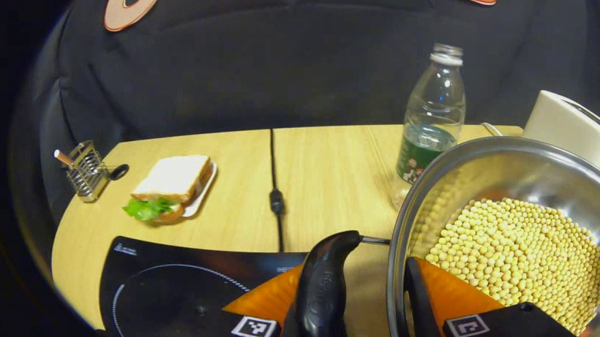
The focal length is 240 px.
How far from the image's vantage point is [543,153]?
136 mm

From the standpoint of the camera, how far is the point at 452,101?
176mm

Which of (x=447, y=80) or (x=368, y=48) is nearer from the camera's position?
(x=447, y=80)

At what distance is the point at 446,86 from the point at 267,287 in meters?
0.230

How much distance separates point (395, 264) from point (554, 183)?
0.223m

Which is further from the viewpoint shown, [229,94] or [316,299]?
[229,94]

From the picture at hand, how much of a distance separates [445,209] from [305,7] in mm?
392

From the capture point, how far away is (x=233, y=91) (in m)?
0.418

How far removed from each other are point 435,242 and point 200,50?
1.628ft

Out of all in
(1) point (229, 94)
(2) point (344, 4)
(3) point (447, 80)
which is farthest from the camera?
(1) point (229, 94)

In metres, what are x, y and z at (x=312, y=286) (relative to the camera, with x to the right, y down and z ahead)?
(0.003, 0.063, 0.098)

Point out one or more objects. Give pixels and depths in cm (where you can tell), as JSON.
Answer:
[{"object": "black cable", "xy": [275, 193]}, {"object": "water bottle", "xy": [433, 112]}, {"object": "small wire rack", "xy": [84, 169]}, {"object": "steel pot", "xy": [512, 167], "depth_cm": 15.5}, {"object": "plate", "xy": [199, 198]}, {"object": "black induction cooktop", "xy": [183, 288]}]

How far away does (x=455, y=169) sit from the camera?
151mm

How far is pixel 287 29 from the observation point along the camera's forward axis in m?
0.335

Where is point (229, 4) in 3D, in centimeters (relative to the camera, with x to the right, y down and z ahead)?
(-15.2, -31.9, 30.6)

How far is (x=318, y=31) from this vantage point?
0.331 m

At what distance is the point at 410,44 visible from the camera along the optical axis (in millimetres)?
323

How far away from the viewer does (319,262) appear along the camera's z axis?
0.113m
